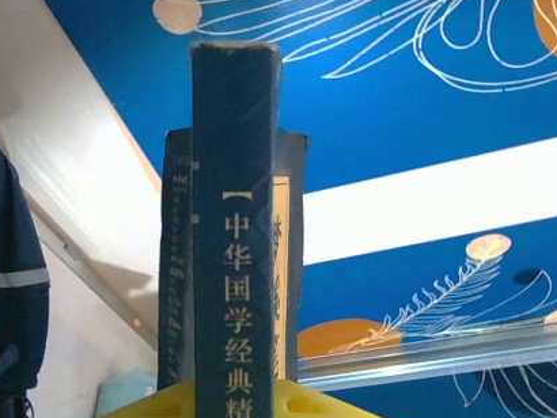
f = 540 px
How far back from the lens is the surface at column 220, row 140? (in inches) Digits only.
2.3
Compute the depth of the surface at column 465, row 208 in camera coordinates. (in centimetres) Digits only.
58.7
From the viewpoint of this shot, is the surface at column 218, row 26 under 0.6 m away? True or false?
true
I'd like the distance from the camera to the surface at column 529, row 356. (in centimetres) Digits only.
78.8
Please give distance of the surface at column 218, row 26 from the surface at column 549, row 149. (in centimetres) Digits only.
33.5
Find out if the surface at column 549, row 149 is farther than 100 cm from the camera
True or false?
false
